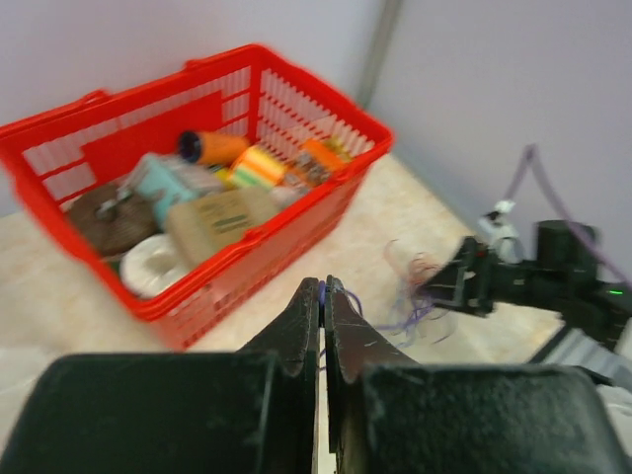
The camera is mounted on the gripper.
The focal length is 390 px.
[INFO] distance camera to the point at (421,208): 854 millimetres
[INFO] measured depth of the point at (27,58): 517 millimetres
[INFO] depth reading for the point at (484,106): 777 millimetres
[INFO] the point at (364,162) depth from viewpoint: 541 millimetres
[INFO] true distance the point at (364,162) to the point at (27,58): 480 millimetres
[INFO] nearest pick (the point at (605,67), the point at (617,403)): The point at (617,403)
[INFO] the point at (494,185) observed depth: 830 millimetres
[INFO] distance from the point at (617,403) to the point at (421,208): 495 millimetres
